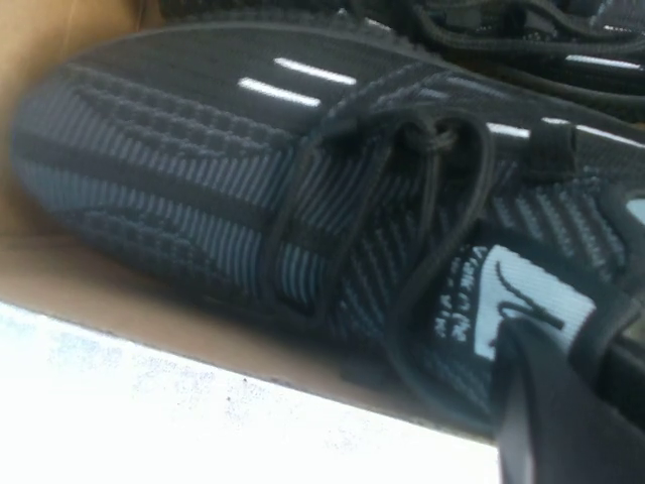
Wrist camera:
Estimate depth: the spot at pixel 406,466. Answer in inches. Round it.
approximately 11 inches
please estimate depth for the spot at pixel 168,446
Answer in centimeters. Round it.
approximately 30 centimeters
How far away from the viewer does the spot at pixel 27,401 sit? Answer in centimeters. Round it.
approximately 31 centimeters
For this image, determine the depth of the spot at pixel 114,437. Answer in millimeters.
approximately 303 millimeters
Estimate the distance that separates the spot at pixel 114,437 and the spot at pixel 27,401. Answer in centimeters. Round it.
approximately 5 centimeters
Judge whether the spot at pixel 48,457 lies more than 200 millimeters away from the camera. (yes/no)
yes
